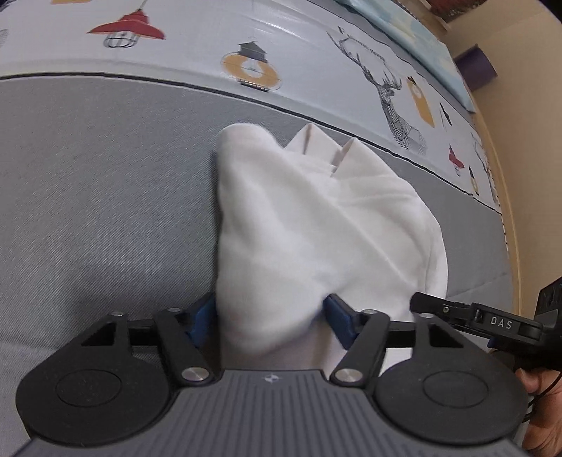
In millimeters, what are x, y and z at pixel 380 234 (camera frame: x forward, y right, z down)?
(193, 83, 0)

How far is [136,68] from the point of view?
16.6 centimetres

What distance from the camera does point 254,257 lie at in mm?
143

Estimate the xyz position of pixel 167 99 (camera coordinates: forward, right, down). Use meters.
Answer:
(0.175, -0.084, -0.106)

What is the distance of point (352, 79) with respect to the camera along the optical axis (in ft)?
1.027

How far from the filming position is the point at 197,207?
174mm

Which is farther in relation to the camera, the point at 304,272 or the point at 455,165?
the point at 455,165

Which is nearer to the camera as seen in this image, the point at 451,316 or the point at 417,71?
the point at 451,316

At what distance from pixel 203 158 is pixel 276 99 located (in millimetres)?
104

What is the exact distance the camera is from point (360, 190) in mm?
196

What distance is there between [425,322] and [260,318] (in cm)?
8.2

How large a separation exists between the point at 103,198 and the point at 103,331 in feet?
0.320

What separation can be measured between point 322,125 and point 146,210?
0.628 feet

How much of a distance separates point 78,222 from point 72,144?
0.057 meters

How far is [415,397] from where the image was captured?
0.153 feet

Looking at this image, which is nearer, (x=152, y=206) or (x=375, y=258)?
(x=152, y=206)

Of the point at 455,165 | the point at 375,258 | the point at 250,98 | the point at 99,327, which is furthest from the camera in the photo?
the point at 455,165

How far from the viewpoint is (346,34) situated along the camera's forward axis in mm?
358

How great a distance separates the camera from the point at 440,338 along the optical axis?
0.250 feet

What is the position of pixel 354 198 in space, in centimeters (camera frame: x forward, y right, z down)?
(19.3, 6.2, -2.8)

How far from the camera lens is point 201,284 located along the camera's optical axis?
16.5cm

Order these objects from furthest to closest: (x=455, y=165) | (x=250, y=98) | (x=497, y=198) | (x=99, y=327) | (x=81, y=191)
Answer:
1. (x=497, y=198)
2. (x=455, y=165)
3. (x=250, y=98)
4. (x=81, y=191)
5. (x=99, y=327)

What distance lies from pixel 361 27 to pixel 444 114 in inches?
11.99
